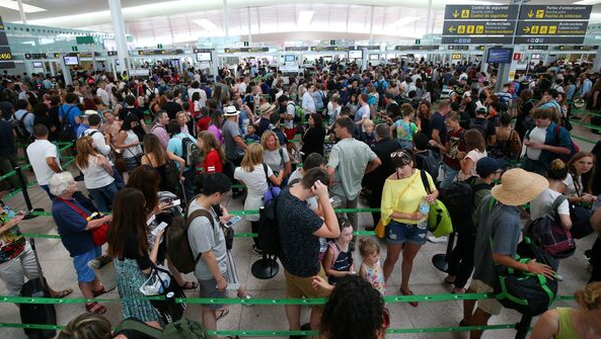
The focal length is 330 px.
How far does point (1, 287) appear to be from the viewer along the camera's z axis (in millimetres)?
4106

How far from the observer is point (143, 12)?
1595 inches

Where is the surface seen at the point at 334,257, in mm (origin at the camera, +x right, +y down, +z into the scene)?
(313, 803, 2980)

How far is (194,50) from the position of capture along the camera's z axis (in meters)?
19.7

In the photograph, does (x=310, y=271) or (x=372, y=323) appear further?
(x=310, y=271)

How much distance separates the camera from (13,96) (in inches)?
392

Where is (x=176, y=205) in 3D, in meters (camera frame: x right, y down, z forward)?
(-1.33, 0.39, 3.51)

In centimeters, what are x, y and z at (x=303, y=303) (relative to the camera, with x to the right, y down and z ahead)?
(2, 105, 256)

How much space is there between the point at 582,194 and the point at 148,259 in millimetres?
4853

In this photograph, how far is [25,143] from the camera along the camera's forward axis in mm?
8353

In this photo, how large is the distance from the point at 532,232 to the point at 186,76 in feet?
48.4

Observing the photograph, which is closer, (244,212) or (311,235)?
(311,235)

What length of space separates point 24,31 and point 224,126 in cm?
2165

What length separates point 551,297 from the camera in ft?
7.39

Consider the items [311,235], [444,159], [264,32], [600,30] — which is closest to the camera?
[311,235]

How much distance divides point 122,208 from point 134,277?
1.92ft

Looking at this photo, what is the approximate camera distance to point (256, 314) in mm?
3542

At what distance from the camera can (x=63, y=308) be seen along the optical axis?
3744 mm

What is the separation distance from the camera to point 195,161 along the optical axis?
5252 millimetres

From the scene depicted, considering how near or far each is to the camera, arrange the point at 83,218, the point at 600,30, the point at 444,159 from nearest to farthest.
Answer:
1. the point at 83,218
2. the point at 444,159
3. the point at 600,30

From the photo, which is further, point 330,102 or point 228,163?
point 330,102

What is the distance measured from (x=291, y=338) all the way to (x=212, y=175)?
1.77 m

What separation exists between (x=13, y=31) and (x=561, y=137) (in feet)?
82.6
